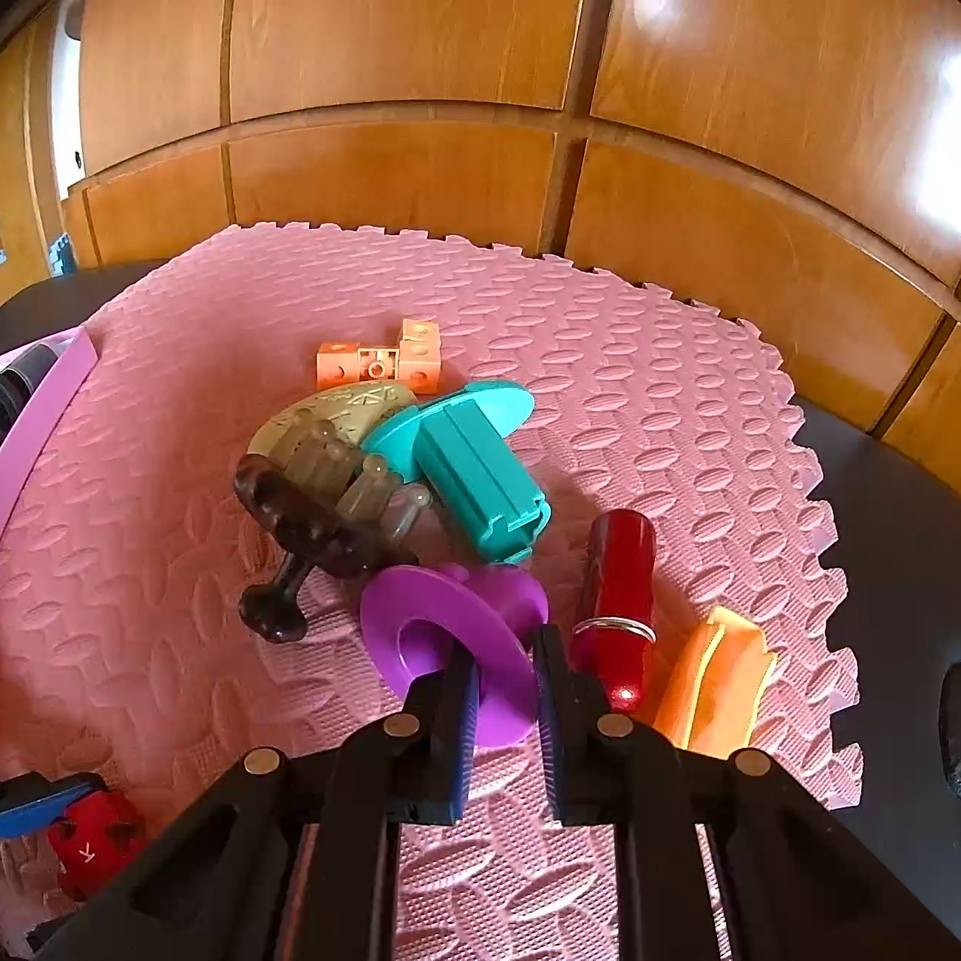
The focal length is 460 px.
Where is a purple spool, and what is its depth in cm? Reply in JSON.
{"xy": [415, 612], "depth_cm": 10.8}
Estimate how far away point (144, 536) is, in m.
0.149
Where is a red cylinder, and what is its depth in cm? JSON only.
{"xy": [612, 642], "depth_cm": 12.9}
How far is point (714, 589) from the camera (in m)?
0.173
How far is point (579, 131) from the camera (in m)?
0.268
